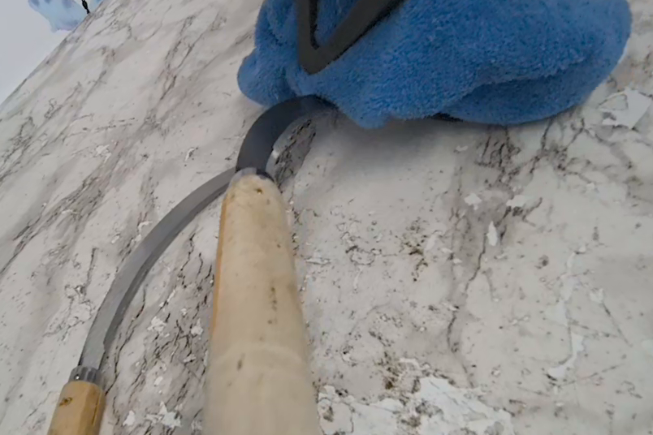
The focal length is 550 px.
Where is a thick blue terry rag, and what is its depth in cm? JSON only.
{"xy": [471, 58], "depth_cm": 21.5}
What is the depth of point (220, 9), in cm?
49.7
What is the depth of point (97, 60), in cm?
53.7
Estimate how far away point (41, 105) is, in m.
0.52
